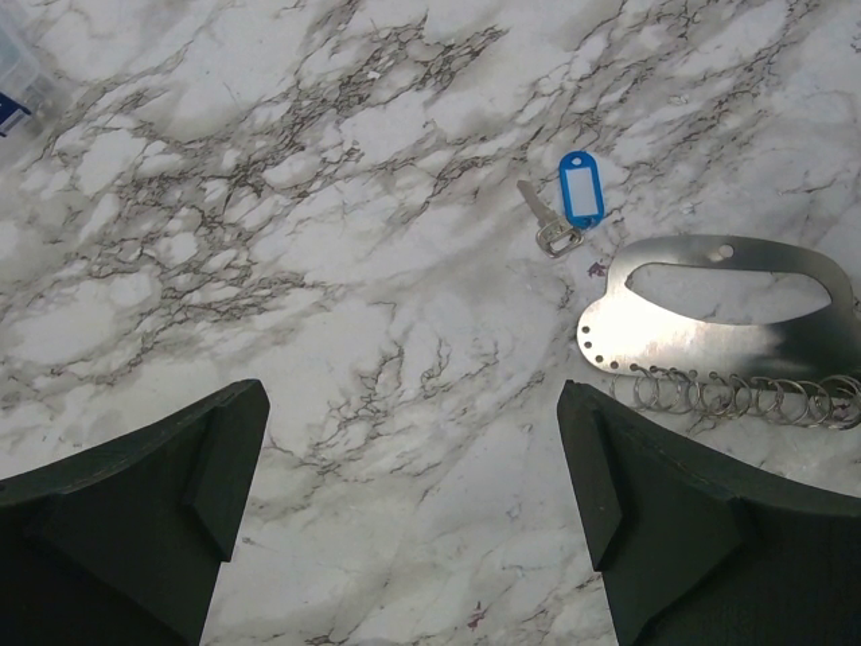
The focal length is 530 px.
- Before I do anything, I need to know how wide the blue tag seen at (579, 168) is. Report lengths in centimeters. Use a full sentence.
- Measured across, the blue tag seen at (579, 168) comes to 2.3 cm.
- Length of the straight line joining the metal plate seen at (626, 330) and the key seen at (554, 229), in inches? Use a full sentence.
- In the real scene, the metal plate seen at (626, 330) and the key seen at (554, 229) are separated by 2.8 in, point to point.
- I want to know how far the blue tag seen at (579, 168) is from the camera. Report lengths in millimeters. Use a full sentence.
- Looking through the camera, the blue tag seen at (579, 168) is about 310 mm away.
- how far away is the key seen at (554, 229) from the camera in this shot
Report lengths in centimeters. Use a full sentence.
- The distance between the lens and the key seen at (554, 229) is 30.7 cm.
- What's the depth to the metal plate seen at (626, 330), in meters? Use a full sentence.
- The depth of the metal plate seen at (626, 330) is 0.289 m.
